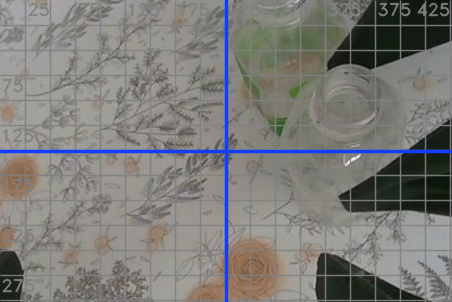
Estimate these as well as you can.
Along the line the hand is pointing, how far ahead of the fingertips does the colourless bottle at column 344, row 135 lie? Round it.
9 cm
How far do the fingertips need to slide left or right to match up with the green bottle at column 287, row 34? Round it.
Right: 6 cm
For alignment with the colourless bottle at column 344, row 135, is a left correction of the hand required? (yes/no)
No
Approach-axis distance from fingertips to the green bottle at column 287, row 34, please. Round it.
15 cm
